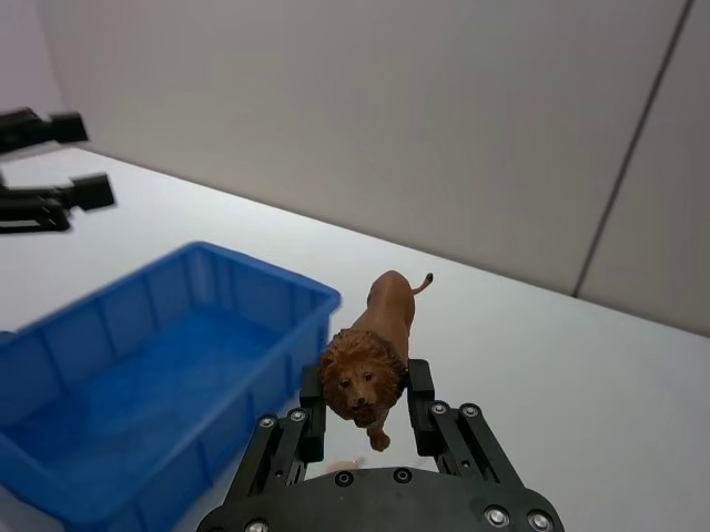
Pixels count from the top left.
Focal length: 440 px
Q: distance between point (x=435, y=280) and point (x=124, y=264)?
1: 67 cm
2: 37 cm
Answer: 2
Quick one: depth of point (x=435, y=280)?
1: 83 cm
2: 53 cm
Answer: 2
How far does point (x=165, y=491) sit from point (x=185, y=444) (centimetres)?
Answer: 3 cm
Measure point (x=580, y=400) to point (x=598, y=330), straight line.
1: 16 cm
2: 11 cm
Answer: 2
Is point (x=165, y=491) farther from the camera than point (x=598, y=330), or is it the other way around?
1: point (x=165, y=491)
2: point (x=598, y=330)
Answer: 2
